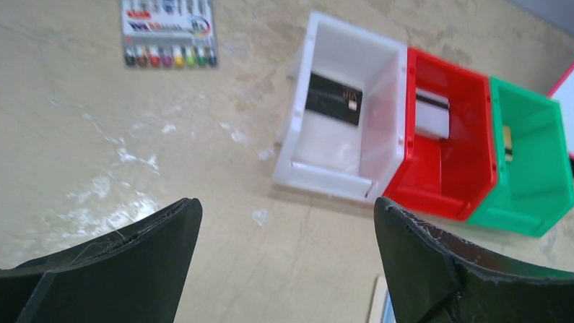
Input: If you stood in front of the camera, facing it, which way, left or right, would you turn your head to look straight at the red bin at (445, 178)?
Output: left
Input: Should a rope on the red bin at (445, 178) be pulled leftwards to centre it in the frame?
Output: yes
